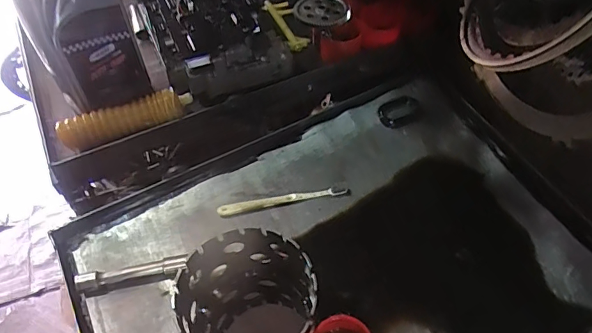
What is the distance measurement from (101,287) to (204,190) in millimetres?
181

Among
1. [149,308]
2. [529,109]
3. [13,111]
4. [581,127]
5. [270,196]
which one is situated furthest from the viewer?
[13,111]

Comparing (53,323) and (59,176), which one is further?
(53,323)

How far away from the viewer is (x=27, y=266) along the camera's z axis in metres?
1.59

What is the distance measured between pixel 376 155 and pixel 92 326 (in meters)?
0.44

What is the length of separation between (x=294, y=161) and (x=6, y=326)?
1.30 metres

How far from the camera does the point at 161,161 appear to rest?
67.7 cm

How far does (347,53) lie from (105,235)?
1.485 feet

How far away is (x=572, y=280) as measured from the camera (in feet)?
1.90

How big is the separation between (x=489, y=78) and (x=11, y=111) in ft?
6.96

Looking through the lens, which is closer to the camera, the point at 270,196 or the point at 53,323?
the point at 270,196

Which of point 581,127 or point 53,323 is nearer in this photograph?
point 581,127

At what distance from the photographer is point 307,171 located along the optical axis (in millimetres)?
678

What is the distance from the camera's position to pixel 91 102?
0.72 m

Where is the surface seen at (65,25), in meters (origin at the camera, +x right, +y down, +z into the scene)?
(-0.303, -0.185, 0.607)

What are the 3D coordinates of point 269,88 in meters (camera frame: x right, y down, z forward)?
(-0.040, -0.117, 0.688)

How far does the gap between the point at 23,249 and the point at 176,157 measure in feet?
4.27

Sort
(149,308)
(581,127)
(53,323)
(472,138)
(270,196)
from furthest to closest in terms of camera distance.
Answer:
1. (53,323)
2. (472,138)
3. (270,196)
4. (149,308)
5. (581,127)

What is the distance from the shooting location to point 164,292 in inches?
23.07

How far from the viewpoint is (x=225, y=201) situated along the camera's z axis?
0.65 metres

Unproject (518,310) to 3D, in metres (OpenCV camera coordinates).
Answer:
(0.394, 0.254, 0.817)

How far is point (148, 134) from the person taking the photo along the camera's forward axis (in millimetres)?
647

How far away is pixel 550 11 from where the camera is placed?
0.34 metres
